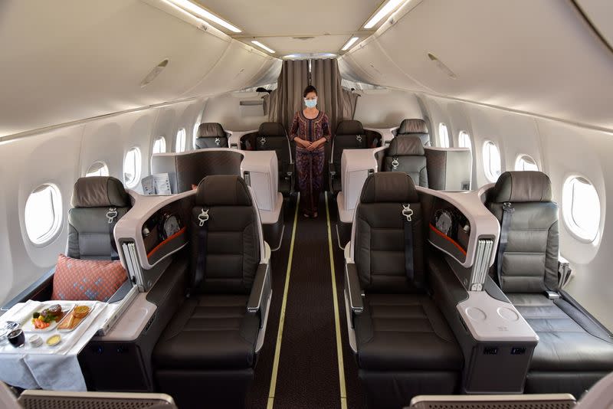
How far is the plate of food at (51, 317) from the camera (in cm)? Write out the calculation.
Opposite edges: (21, 327), (74, 305)
True span: about 35.3 cm
Apparent span = sqrt((74 - 21)^2 + (327 - 305)^2) = 57 px
Focal length: about 330 px
Distance = focal length * true span / apparent span = 330 * 35.3 / 57 = 204.4 cm
